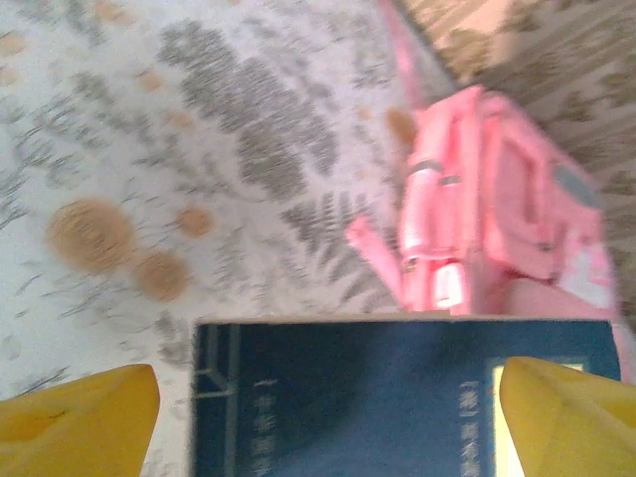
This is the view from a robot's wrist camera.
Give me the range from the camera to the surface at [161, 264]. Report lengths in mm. It's roughly 219 millimeters from the lens.
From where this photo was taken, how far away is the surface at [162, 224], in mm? It's 225 millimeters away.
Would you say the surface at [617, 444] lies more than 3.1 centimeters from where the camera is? Yes.
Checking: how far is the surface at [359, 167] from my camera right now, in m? Looks like 0.345 meters.
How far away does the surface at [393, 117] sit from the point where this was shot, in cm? About 39.6 centimeters from the camera.
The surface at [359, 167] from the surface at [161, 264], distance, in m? Estimated: 0.194 meters.
